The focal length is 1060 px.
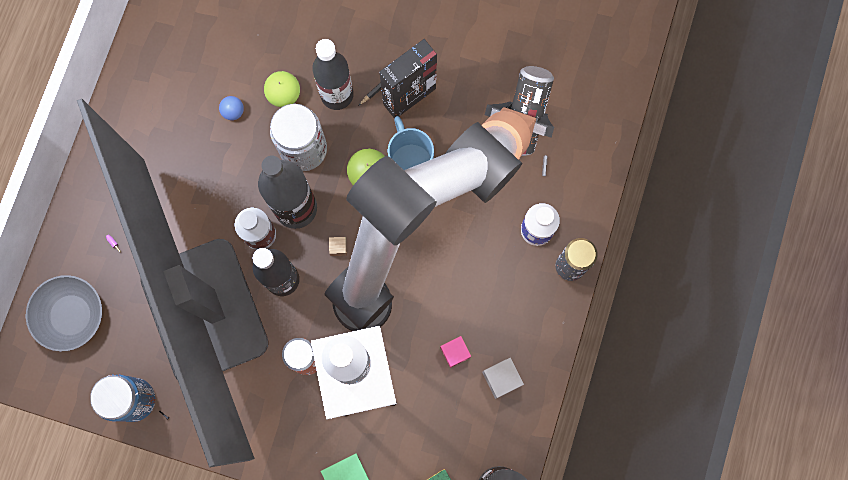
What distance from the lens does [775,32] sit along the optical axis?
71.26 inches

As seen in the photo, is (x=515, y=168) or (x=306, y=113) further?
(x=306, y=113)

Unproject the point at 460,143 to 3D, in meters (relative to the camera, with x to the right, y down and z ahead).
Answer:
(0.050, -0.132, 1.439)

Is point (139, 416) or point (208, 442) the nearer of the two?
point (208, 442)

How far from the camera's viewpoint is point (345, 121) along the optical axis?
6.208ft

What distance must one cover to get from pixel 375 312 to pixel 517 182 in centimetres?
37.8

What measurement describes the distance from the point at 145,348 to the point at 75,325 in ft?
0.42

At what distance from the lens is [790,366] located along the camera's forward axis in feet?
9.01

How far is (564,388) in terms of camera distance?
180.8cm

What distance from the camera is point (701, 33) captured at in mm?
2671

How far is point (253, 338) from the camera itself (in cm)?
181.3

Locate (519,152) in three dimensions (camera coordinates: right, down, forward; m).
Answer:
(0.138, -0.126, 1.523)

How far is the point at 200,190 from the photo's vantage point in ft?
6.13

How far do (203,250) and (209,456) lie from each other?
0.54 metres

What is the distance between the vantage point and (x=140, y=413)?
1.74 metres

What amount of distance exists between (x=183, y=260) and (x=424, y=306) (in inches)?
16.80

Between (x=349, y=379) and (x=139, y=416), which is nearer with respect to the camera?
(x=349, y=379)

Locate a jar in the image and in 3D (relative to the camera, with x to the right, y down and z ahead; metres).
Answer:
(122, 398), at (-0.477, 0.251, 1.671)
